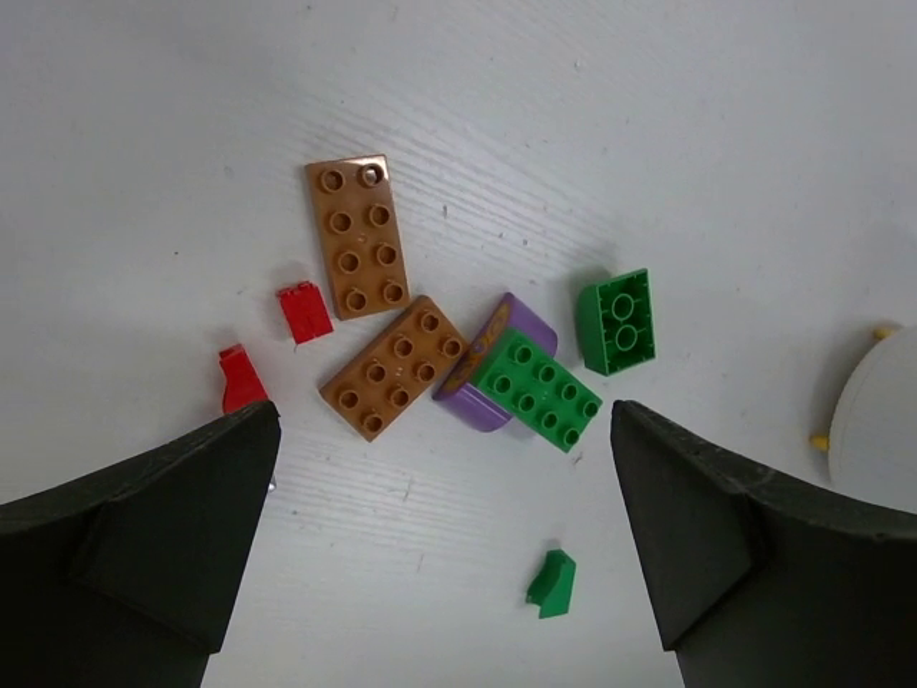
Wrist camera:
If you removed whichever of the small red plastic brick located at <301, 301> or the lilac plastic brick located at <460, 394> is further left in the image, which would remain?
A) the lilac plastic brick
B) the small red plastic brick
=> A
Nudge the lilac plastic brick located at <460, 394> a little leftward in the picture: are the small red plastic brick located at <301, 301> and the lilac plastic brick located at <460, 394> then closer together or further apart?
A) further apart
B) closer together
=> B
